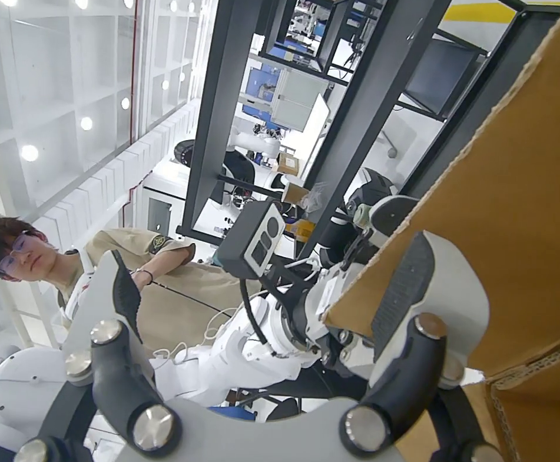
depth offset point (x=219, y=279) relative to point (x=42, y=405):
0.527 m
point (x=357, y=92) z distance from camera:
0.729 m
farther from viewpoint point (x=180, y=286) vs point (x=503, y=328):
Point (x=180, y=286)
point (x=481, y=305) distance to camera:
0.078 m
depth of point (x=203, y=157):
0.604 m
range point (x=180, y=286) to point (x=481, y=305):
0.878 m
